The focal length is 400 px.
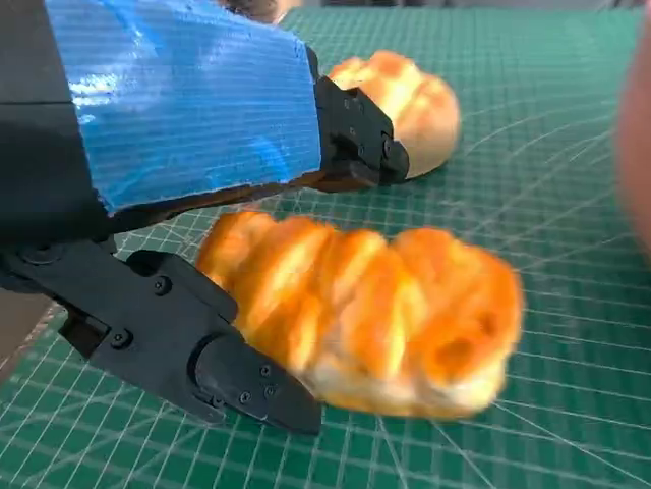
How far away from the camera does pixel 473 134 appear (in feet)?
0.769

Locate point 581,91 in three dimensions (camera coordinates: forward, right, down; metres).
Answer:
(0.257, 0.167, -0.101)

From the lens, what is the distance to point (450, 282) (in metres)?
0.122

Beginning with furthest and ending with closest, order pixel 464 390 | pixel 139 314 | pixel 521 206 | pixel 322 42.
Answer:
pixel 322 42 > pixel 521 206 > pixel 464 390 > pixel 139 314

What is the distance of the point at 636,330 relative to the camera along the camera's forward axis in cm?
14.8

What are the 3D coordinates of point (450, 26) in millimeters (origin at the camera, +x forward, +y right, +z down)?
(337, 107, -187)

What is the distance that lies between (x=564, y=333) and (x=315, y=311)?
98 millimetres

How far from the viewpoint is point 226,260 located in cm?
13.0

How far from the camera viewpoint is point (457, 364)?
108mm

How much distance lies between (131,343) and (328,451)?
0.266 ft

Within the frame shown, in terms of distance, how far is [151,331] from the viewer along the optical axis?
0.253ft

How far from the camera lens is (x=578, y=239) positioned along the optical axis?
0.583 feet

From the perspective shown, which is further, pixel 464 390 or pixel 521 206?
pixel 521 206

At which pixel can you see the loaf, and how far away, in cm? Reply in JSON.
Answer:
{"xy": [376, 321], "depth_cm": 11.4}

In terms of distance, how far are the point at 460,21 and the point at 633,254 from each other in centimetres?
26.2

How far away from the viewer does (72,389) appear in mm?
148

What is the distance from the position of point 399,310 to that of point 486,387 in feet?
0.103

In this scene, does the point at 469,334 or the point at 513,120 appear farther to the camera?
the point at 513,120
